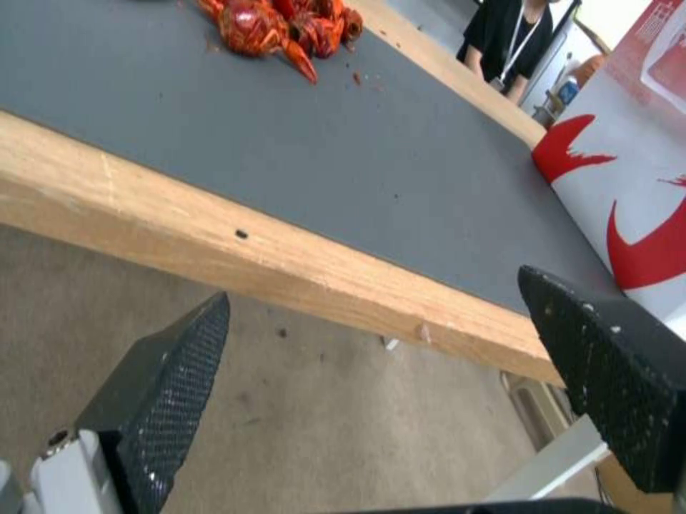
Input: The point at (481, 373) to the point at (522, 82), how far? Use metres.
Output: Approximately 1.37 meters.
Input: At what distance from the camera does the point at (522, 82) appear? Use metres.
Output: Approximately 2.08 meters.
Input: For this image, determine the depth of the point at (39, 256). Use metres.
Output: Approximately 0.89 meters.
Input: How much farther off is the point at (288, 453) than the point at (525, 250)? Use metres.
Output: Approximately 0.57 meters.
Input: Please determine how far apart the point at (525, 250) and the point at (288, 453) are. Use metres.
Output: Approximately 0.76 meters.
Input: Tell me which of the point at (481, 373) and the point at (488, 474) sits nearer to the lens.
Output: The point at (488, 474).
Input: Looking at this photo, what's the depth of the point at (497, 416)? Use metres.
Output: Approximately 1.49 meters.
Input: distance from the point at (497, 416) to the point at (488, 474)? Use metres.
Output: Approximately 0.26 meters.
